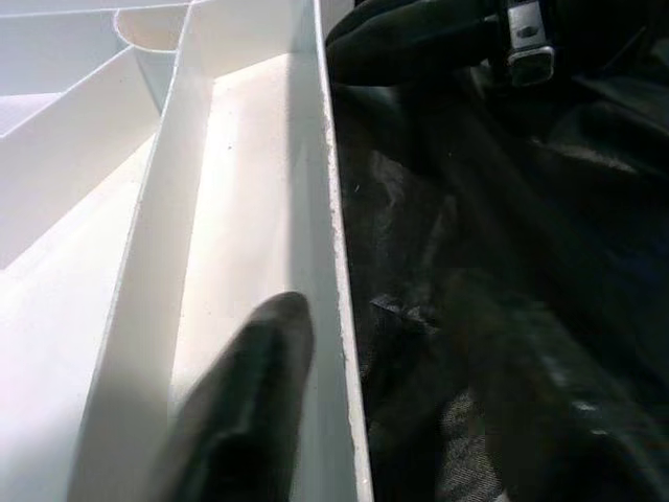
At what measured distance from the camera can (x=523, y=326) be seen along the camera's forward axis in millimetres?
73

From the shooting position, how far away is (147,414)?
10.6cm

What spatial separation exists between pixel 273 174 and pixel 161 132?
44mm

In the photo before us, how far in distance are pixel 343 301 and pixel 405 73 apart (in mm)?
130

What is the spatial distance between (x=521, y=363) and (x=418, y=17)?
149mm

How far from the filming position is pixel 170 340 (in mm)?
128

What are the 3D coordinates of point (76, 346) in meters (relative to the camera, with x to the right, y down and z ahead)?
(-0.084, 0.030, 0.136)

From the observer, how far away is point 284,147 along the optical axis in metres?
0.18

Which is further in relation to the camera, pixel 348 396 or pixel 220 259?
pixel 220 259

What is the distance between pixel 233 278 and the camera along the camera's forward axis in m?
0.14

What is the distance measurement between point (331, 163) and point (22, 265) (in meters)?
0.13

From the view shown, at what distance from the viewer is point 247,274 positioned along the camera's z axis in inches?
5.74

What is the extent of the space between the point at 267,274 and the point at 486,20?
12.9 centimetres

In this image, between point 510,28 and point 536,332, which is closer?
point 536,332

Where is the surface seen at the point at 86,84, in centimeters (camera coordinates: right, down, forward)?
(-10.8, -7.1, 18.0)

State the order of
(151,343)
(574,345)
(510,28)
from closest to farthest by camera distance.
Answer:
(574,345), (151,343), (510,28)

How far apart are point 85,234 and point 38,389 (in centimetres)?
6.0

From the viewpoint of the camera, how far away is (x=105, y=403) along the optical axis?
0.09 metres

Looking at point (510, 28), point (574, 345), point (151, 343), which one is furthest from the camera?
point (510, 28)

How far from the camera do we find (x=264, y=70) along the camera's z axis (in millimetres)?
216

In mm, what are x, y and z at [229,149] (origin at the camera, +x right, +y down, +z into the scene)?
(-47, -44, 183)

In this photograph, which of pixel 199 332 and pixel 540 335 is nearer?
pixel 540 335

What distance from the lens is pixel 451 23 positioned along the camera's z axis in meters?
0.17
